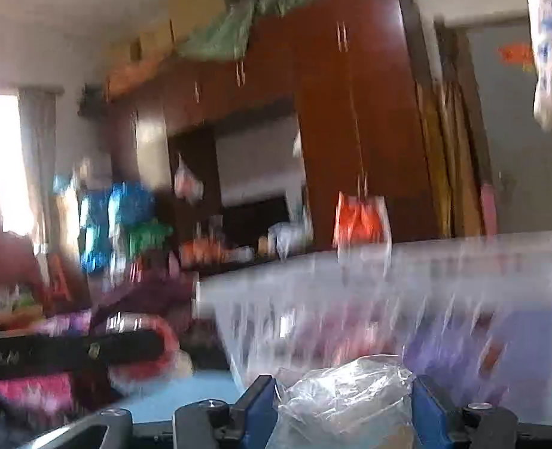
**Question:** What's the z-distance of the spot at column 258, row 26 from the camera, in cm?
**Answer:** 287 centimetres.

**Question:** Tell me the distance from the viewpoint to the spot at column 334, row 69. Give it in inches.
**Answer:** 102 inches.

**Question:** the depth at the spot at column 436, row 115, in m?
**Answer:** 2.53 metres.

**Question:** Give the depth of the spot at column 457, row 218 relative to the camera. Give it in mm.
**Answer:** 2503 millimetres.

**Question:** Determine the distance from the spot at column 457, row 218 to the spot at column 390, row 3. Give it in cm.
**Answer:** 137 centimetres.

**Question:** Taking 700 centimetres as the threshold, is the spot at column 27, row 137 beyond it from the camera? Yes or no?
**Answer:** No.

